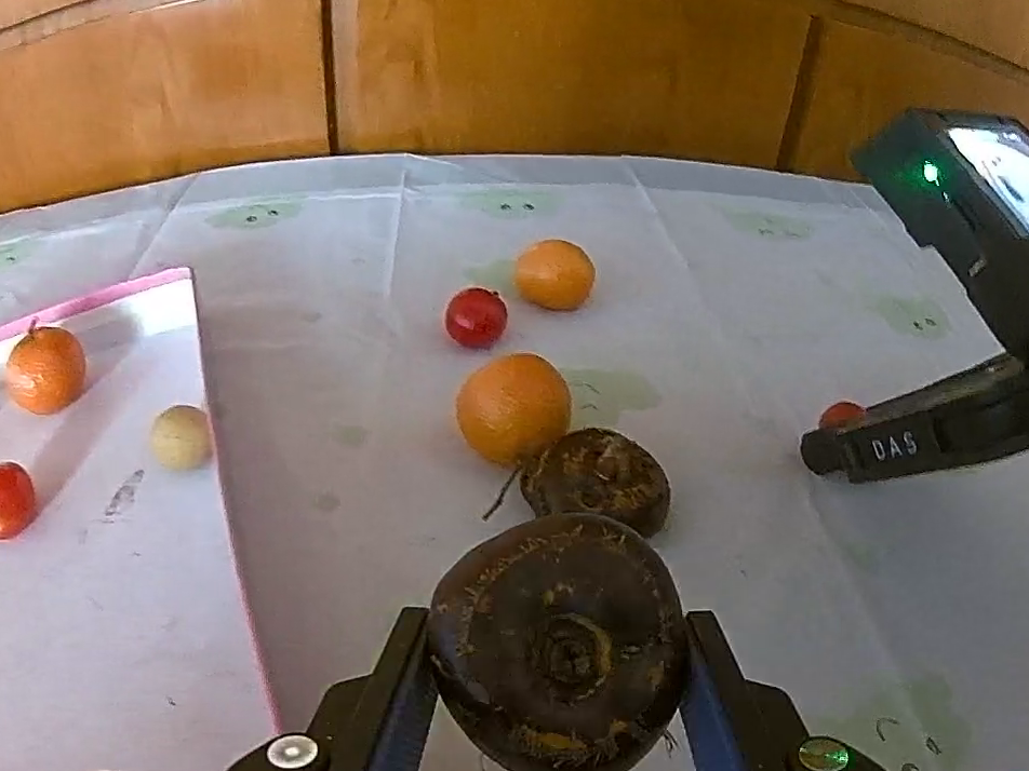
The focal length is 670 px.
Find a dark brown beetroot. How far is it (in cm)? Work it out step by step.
Pixel: (560, 649)
Opposite edges: (449, 710), (678, 595)
Size in pixels = sqrt((678 - 449)^2 + (710 - 595)^2) = 256 px
Physical size ≈ 4.1 cm
Distance from the camera = focal length * physical size / size in pixels = 670 * 4.1 / 256 = 10.7 cm
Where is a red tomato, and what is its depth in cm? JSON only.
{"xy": [3, 500], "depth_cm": 17.7}
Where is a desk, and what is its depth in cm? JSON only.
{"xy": [366, 368], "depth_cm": 27.9}
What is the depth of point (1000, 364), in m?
0.153
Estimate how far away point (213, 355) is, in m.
0.275
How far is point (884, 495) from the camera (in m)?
0.256
